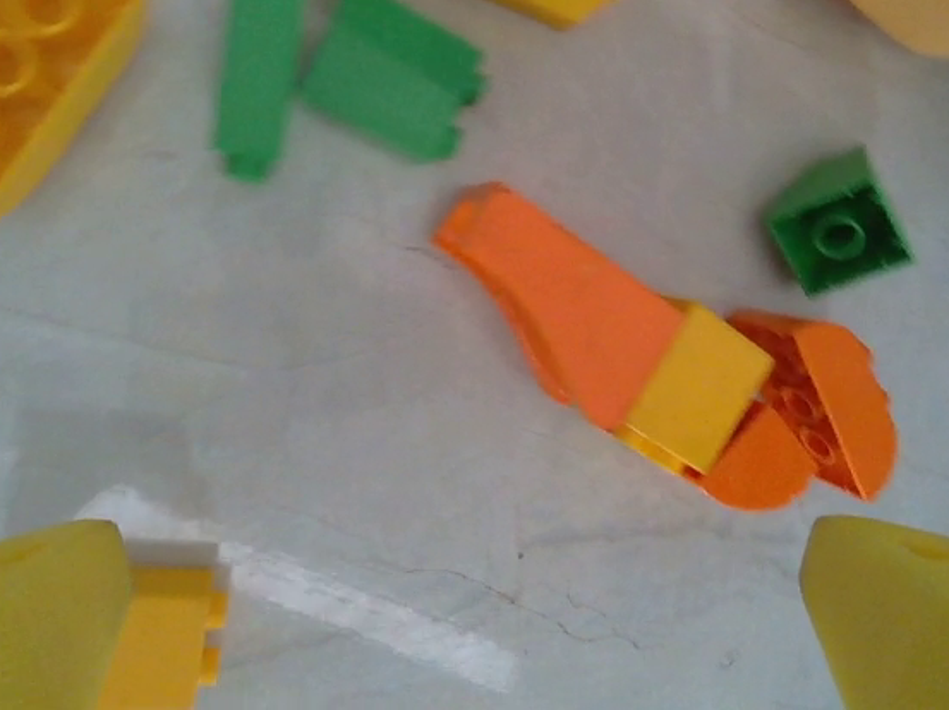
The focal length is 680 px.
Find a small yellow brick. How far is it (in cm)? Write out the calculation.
Position in the image: (701, 385)
Opposite edges: (662, 463), (733, 327)
Span in pixels = √((733 − 662)² + (463 − 327)²) = 153 px
Physical span ≈ 4.2 cm
Depth = focal length × physical span ÷ span in pixels = 680 × 4.2 ÷ 153 = 18.7 cm
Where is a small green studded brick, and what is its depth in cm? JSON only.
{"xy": [836, 222], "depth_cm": 20.3}
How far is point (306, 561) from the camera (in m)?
0.192
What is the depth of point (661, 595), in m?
0.225
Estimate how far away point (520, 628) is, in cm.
21.2
